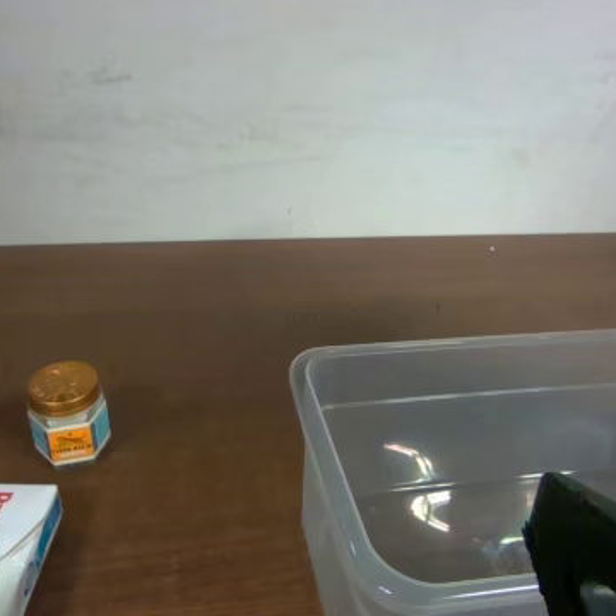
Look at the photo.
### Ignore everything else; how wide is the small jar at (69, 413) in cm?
Roughly 4.2 cm.

